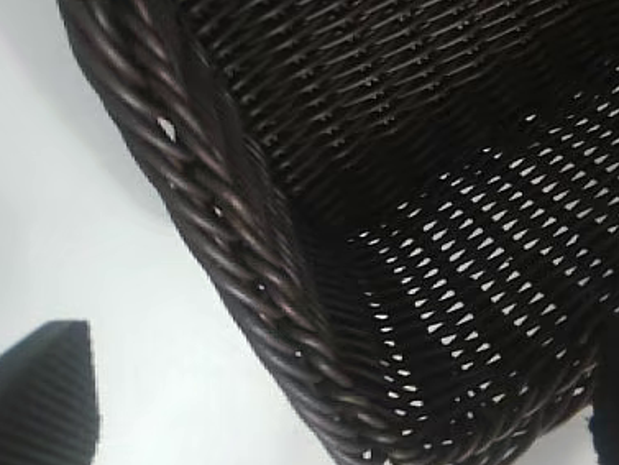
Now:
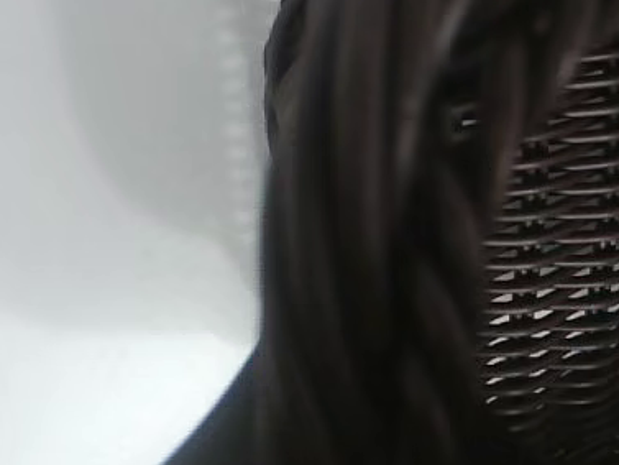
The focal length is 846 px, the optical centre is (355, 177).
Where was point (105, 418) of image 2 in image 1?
hidden
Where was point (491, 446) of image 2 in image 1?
on the gripper
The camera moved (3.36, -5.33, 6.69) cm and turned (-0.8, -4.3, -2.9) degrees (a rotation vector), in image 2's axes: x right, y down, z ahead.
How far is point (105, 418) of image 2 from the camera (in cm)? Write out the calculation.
Same point in image 1: hidden, so can't triangulate
Estimated depth ≈ 23.6 cm
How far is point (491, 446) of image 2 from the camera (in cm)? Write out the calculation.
Same point in image 1: it moves with the camera, so can't triangulate
Estimated depth ≈ 8.5 cm
